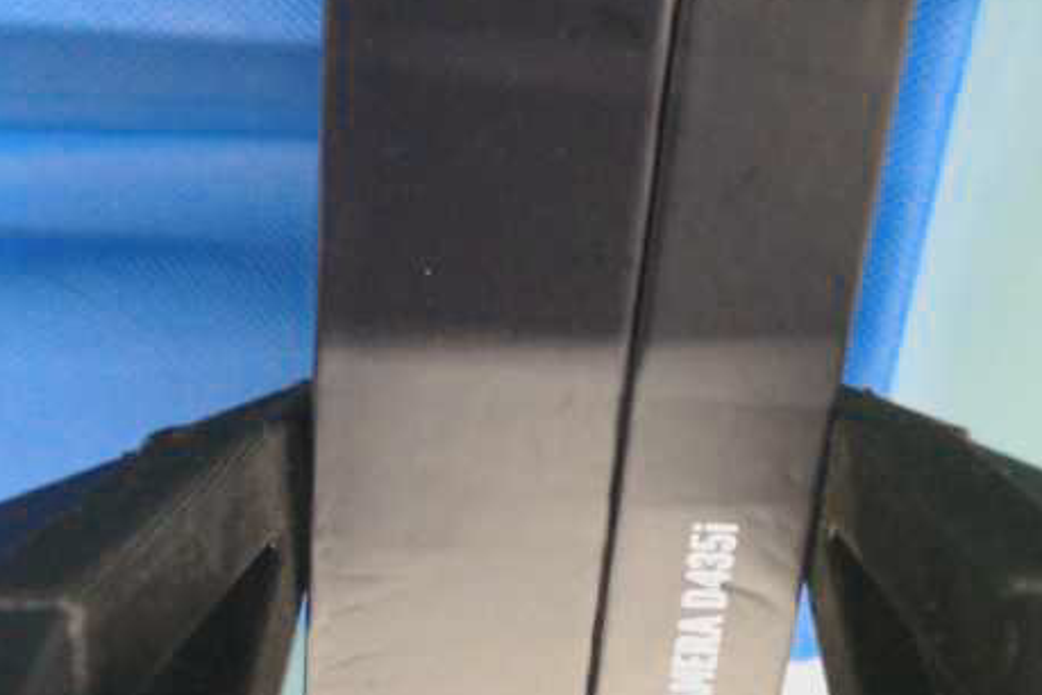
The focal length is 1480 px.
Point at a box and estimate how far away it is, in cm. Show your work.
Location: (598, 373)
Edge pixels: (318, 328), (847, 343)
Apparent size = √((847 - 318)² + (343 - 328)²) = 529 px
True size ≈ 4.8 cm
Depth = focal length × true size / apparent size = 1480 × 4.8 / 529 = 13.4 cm
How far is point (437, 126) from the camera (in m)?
0.124
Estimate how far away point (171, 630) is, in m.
0.114
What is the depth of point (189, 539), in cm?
11.7
